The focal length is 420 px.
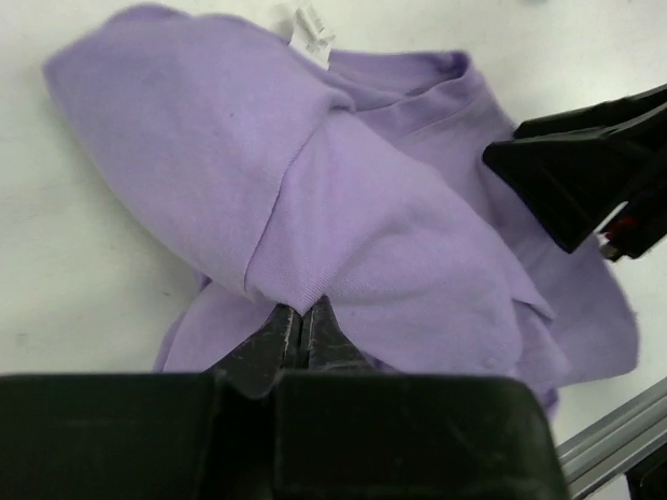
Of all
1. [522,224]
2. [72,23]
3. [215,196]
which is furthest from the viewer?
[522,224]

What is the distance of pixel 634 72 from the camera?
0.354 metres

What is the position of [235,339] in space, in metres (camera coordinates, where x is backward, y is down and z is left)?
(-0.172, 0.037, 0.041)

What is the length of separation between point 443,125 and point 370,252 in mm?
141

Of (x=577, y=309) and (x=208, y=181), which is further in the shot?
(x=577, y=309)

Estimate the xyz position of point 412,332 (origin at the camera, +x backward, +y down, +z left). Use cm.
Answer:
(-17.8, 3.5, -3.3)

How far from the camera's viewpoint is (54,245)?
0.204m

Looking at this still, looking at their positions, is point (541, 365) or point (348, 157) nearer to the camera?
point (348, 157)

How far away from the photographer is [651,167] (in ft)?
0.626

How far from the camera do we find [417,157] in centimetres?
25.8

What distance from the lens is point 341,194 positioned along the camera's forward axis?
0.164m

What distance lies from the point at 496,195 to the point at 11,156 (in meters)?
0.270

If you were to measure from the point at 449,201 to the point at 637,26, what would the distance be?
30.5 centimetres

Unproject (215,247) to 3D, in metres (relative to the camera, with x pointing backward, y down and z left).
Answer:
(-0.154, -0.001, 0.043)

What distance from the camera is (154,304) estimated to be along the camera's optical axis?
0.721 feet

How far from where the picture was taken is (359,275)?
0.158 metres

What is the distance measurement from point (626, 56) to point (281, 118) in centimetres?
33.5

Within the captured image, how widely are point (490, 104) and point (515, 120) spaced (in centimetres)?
4.7

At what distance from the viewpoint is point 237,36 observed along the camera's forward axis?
0.616ft

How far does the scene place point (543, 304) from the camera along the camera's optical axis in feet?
0.825

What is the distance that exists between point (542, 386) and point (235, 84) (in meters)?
0.242

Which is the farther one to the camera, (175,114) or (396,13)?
(396,13)

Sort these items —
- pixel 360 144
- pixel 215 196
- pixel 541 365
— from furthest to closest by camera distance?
pixel 541 365 → pixel 360 144 → pixel 215 196
